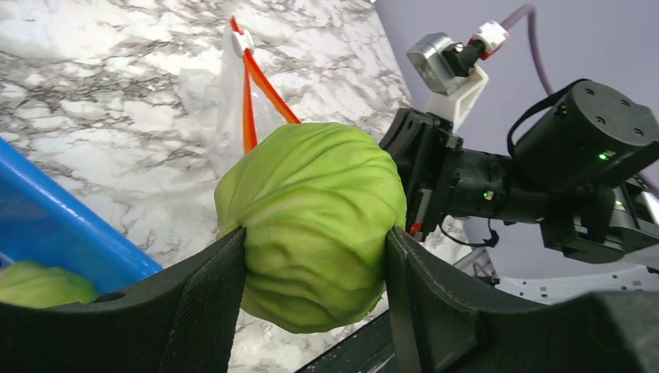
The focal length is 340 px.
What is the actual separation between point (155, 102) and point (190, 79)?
0.219ft

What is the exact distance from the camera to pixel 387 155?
0.490 ft

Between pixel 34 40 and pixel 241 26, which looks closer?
pixel 34 40

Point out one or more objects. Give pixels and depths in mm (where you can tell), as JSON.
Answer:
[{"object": "small white slider", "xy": [242, 43]}, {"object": "green cabbage", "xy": [311, 210], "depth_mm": 125}]

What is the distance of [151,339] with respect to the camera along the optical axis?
0.067 meters

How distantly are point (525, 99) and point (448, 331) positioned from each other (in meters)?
0.811

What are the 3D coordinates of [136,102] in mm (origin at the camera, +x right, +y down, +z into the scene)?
(-238, -106, 405)

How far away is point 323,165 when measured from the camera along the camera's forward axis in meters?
0.135

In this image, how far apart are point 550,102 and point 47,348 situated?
298 mm

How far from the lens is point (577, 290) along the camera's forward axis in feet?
1.500

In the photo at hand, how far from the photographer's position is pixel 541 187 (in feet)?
0.830

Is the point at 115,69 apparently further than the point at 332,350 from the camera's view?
No

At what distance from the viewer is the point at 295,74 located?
0.613 meters

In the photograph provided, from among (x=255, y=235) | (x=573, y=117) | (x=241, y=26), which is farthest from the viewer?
(x=241, y=26)

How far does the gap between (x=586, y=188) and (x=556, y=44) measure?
0.590 meters

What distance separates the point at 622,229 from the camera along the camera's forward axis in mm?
261

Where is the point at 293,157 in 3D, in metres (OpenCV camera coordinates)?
(-0.016, -0.014, 0.139)

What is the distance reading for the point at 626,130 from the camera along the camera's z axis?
8.21 inches
